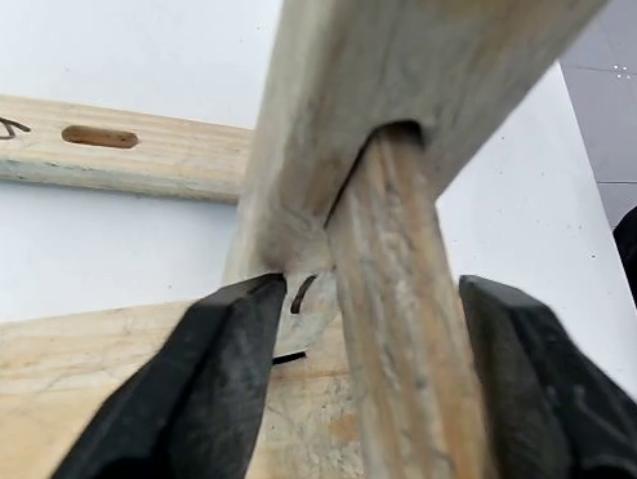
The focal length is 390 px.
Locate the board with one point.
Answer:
[66, 425]

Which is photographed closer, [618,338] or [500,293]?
[500,293]

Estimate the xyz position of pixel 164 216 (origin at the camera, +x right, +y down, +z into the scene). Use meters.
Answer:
(-0.071, -0.011, 0.192)

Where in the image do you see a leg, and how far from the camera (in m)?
[453, 25], 0.056 m

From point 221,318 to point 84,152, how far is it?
144 mm

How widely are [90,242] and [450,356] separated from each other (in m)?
0.172

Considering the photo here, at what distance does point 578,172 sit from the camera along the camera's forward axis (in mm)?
257

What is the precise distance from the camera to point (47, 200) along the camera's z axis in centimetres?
18.5

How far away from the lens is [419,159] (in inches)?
2.59

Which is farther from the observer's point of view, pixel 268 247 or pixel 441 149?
pixel 268 247

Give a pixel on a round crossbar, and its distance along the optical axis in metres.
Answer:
(408,360), 0.057 metres

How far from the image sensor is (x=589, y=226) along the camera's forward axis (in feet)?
0.791

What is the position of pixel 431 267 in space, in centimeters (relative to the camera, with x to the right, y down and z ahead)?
(1.8, 0.5, 6.1)

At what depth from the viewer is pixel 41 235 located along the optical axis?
0.589ft

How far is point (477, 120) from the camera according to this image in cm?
6.6

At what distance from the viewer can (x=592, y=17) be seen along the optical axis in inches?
2.28

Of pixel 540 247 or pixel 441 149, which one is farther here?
pixel 540 247

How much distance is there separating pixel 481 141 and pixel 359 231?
30 millimetres

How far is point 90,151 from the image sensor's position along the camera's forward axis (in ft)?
0.588
